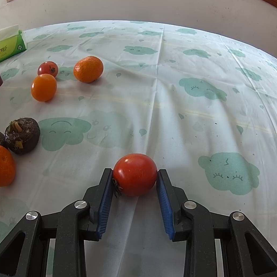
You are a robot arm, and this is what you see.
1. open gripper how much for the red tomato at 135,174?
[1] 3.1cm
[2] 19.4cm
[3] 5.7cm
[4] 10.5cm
[1]
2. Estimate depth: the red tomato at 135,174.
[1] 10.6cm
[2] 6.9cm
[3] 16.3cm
[1]
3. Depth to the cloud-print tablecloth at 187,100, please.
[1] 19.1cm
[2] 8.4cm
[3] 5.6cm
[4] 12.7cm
[1]
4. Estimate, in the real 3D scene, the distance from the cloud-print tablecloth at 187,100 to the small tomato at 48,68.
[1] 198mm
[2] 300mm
[1]
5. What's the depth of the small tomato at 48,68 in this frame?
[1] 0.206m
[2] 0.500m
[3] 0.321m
[1]
